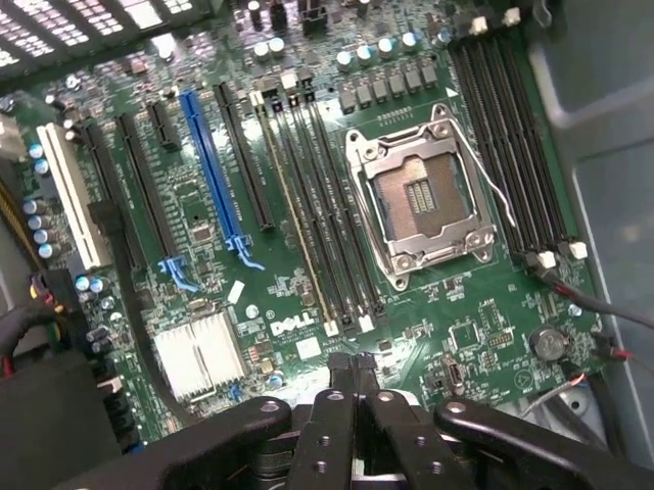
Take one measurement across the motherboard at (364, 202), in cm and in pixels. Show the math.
Physical size ≈ 32.7 cm
Opposite edges: (34, 238), (562, 181)
Size in the image = sqrt((562 - 34)^2 + (238 - 181)^2) = 531 px
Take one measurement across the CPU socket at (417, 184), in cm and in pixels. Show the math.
Physical size ≈ 8.4 cm
Opposite edges: (402, 131), (441, 262)
Size in the image = sqrt((441 - 402)^2 + (262 - 131)^2) = 137 px
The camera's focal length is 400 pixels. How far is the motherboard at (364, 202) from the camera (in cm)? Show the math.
Distance from the camera = focal length * physical size / size in the image = 400 * 32.7 / 531 = 24.6 cm
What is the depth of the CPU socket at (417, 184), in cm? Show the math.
Distance from the camera = focal length * physical size / size in the image = 400 * 8.4 / 137 = 24.5 cm
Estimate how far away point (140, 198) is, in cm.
24.4
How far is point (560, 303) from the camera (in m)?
0.258
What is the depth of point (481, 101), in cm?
25.0
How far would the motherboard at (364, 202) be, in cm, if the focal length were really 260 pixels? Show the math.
Distance from the camera = focal length * physical size / size in the image = 260 * 32.7 / 531 = 16.0 cm
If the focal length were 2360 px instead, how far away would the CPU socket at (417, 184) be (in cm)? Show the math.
Distance from the camera = focal length * physical size / size in the image = 2360 * 8.4 / 137 = 144.7 cm
